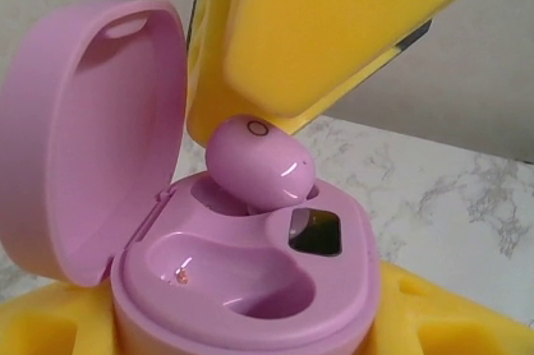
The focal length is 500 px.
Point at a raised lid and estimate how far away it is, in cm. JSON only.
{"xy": [84, 142], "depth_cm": 7.9}
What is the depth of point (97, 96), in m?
0.081
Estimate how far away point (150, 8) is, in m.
0.081
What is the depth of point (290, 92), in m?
0.081
